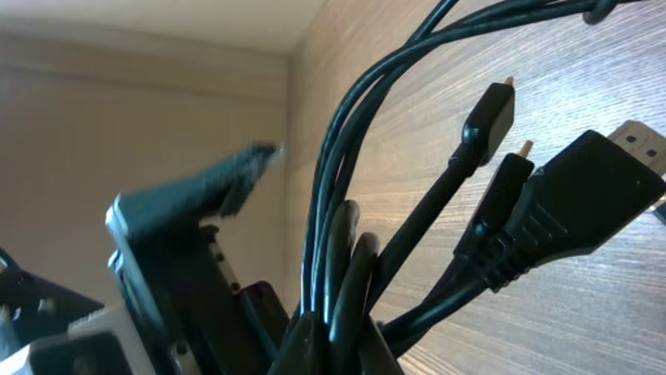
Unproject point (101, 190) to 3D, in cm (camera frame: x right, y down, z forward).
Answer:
(-46.8, 0.5, 85.7)

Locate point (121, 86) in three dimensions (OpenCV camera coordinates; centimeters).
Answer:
(-43.6, -20.9, 86.6)

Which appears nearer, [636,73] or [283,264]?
[636,73]

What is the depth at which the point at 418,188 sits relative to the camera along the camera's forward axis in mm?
430

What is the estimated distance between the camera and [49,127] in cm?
83.5

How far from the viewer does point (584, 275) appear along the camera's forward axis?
0.826 feet

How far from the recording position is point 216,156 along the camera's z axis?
3.001 ft

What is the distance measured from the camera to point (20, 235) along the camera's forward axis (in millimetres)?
820

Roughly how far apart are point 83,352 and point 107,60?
2.785 feet

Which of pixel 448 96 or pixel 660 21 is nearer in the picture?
pixel 660 21

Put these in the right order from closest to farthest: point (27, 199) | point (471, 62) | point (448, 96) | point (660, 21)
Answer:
point (660, 21), point (471, 62), point (448, 96), point (27, 199)

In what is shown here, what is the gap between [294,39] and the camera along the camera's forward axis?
869mm

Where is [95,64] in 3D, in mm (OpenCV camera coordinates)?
(-482, -251, 851)

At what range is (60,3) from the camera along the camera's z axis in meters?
0.739

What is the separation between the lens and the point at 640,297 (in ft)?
0.723

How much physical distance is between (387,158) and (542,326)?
0.865 ft

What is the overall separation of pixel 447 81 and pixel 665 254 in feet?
0.765

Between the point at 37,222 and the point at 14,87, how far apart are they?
26.7cm

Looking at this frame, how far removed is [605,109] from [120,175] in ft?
2.833

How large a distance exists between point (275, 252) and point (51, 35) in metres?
0.629

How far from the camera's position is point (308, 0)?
2.360 ft

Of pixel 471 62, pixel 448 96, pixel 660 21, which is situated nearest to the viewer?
pixel 660 21

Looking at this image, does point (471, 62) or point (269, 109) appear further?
point (269, 109)
